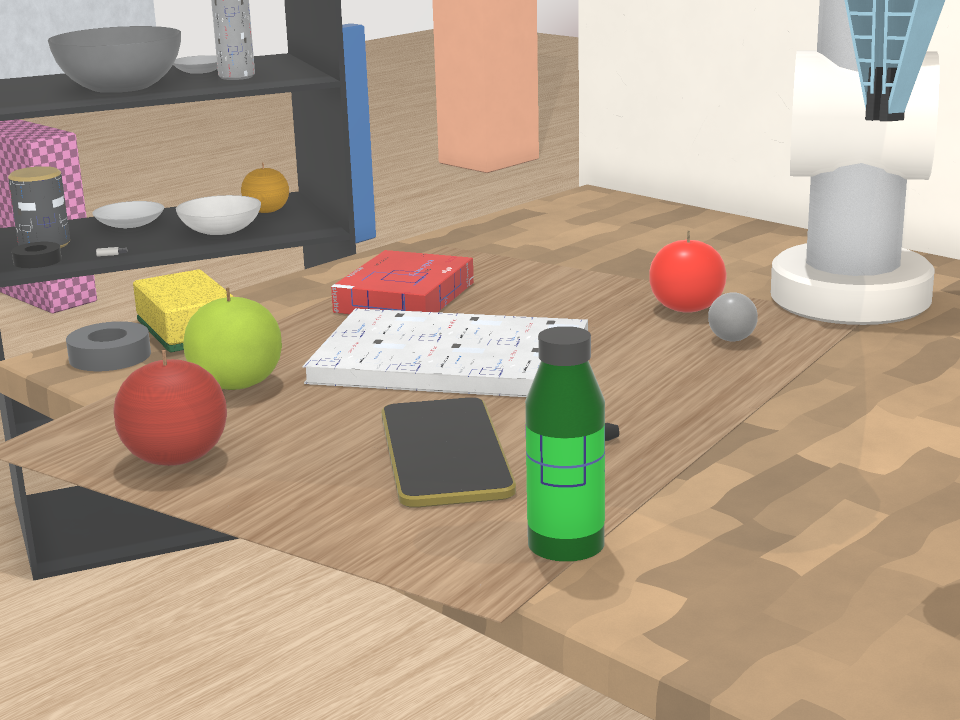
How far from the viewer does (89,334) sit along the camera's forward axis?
3.930ft

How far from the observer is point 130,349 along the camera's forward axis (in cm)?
117.5

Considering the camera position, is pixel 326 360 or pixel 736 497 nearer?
pixel 736 497

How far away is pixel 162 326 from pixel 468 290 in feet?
0.935

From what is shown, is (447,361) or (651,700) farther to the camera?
(447,361)

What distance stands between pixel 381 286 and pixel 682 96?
46.9cm

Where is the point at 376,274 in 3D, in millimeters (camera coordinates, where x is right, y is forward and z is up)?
(-92, 1303, 76)

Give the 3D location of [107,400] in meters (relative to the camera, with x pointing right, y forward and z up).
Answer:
(-0.284, 1.110, -0.031)

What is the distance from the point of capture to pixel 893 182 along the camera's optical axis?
120.6 cm

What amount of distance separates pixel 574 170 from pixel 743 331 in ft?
10.666

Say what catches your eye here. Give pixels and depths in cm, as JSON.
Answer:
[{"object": "box", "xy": [403, 283], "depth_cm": 127.6}]

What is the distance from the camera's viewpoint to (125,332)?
1204mm

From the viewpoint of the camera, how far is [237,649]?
6.396 feet

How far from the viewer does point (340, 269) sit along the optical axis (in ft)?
4.616

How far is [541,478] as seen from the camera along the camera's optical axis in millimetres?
843

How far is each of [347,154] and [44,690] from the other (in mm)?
843

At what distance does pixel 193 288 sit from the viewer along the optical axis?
4.075 ft

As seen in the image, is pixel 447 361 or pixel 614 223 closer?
pixel 447 361
